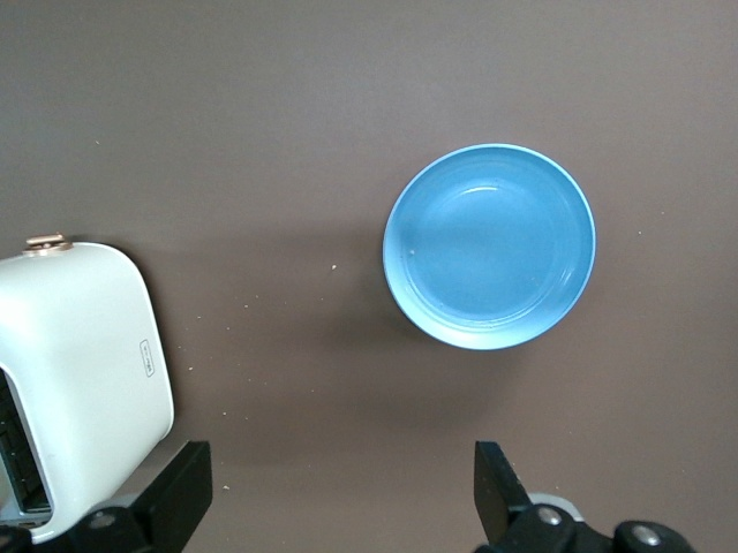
The z-distance from the camera to the point at (586, 417) is 49.3cm.
Checking the point at (293, 429) against the point at (38, 523), the one with less depth is the point at (38, 523).
Of the pair the point at (162, 78) and the point at (313, 426), the one farther out is the point at (313, 426).
The vector from the point at (255, 248) to the point at (586, 417) has a length of 40.3cm.
